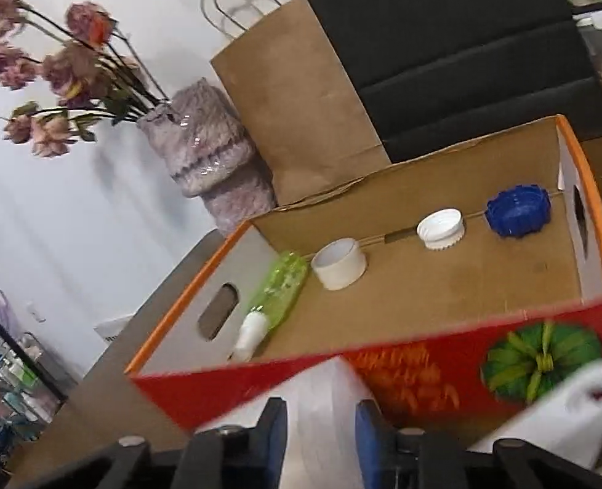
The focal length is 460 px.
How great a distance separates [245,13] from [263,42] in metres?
0.079

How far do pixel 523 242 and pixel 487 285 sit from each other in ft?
0.172

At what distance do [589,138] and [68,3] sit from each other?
85.2 cm

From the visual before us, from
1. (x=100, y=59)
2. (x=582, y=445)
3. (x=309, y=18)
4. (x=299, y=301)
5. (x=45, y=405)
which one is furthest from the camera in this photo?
(x=45, y=405)

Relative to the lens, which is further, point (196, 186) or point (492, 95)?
point (196, 186)

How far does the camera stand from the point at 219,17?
0.614 meters

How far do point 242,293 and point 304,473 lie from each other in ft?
1.029

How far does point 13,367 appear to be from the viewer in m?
1.498

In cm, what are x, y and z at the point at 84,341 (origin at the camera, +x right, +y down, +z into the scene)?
(-78.8, 33.0, 150.3)

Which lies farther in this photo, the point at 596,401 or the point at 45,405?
the point at 45,405

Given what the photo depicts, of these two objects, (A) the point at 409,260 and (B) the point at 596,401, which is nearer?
(B) the point at 596,401

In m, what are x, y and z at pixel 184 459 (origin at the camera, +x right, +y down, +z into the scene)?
(-0.023, 0.040, 0.078)

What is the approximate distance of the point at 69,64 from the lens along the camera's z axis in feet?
1.685

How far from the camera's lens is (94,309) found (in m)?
1.312

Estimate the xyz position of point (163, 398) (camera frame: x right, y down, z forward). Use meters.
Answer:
(-0.104, 0.112, 0.317)

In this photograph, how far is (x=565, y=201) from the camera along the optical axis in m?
0.312

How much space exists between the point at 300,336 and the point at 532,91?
33.1 cm

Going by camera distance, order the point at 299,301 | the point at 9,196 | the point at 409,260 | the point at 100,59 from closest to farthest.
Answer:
the point at 409,260
the point at 299,301
the point at 100,59
the point at 9,196

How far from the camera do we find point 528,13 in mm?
361

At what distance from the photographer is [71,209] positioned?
3.457 feet

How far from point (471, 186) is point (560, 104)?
5.87 inches

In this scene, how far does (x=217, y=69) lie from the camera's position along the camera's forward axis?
0.637m

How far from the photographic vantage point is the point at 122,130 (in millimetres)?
829
